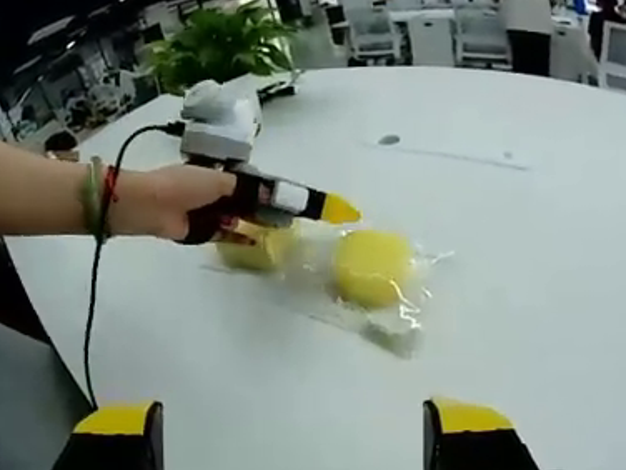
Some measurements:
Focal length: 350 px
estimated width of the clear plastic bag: 10.1 cm
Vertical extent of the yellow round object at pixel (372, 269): 4.2 cm
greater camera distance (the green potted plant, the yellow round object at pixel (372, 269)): the green potted plant
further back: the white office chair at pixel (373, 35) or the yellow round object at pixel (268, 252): the white office chair
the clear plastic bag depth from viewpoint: 38.2 cm
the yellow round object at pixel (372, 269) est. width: 7.1 cm
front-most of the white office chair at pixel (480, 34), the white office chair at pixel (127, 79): the white office chair at pixel (480, 34)
